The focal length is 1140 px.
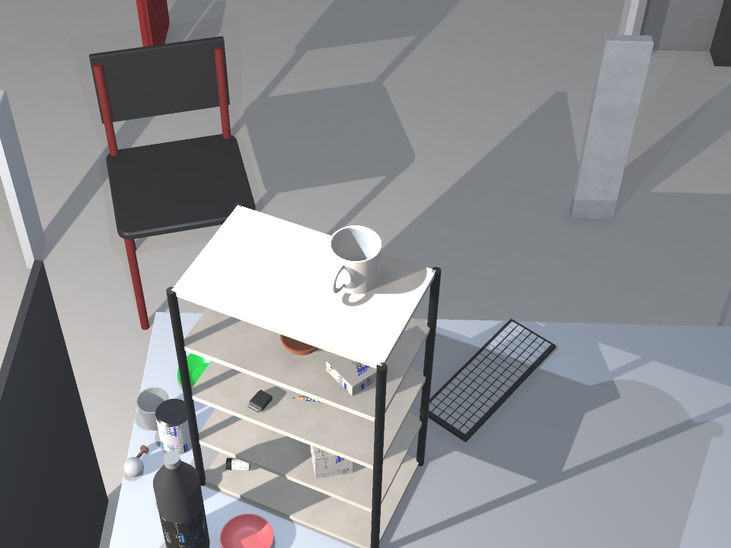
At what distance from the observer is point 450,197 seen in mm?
4361

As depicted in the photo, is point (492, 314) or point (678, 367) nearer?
point (678, 367)

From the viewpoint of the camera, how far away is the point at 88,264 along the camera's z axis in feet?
13.419

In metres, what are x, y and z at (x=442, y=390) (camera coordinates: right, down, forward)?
(0.174, 0.266, 2.602)

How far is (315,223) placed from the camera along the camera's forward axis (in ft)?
13.952

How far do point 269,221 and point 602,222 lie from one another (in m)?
2.404

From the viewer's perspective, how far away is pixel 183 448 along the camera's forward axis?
247.7 centimetres

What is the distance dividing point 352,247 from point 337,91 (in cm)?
285.7

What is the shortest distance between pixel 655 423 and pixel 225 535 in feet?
3.239

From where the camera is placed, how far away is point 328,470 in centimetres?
225.0

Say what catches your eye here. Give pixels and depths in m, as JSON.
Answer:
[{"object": "can", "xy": [173, 425], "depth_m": 2.411}, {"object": "mug", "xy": [354, 250], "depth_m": 2.046}]

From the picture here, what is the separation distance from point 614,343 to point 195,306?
1712mm

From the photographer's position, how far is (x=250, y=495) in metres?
2.406

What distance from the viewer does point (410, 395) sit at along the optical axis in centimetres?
222.2

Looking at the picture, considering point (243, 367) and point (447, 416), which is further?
point (447, 416)

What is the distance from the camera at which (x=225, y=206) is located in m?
3.637

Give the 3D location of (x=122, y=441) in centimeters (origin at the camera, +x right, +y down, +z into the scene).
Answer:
(-76.0, 52.2, 356.6)
